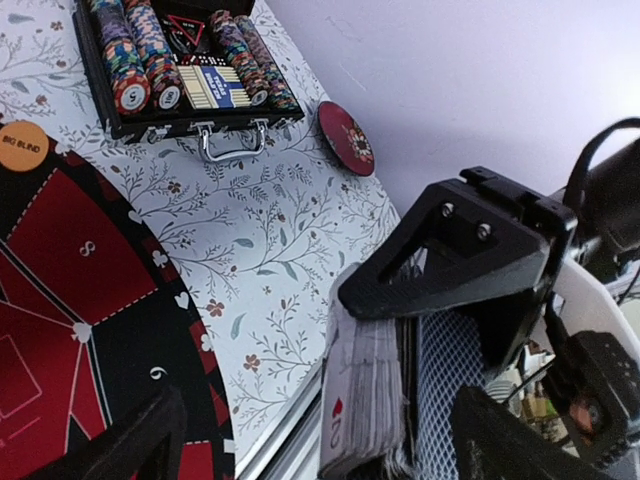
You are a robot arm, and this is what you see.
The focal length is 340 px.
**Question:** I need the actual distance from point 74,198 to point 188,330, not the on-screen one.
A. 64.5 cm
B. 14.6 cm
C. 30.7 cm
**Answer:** B

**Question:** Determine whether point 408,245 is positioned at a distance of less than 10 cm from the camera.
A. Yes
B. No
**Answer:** B

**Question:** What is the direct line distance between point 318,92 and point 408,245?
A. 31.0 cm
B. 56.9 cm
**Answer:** B

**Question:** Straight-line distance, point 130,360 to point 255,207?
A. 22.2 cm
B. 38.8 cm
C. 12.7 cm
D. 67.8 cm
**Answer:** A

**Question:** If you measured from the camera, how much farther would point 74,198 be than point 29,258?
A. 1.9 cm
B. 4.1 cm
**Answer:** B

